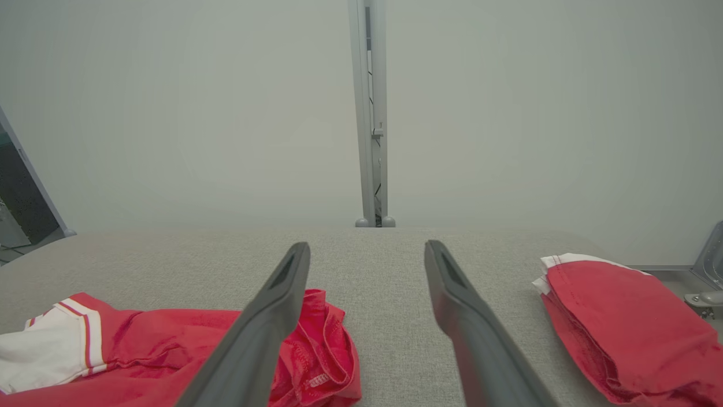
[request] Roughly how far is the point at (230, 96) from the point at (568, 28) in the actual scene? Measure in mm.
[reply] Roughly 772 millimetres.
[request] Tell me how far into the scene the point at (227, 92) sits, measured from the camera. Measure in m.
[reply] Roughly 0.715 metres.
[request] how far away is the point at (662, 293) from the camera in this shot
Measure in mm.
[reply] Roughly 271 millimetres.
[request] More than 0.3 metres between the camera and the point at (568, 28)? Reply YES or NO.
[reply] YES.
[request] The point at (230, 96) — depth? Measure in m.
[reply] Roughly 0.718 metres.
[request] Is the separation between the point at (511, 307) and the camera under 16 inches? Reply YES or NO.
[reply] YES.
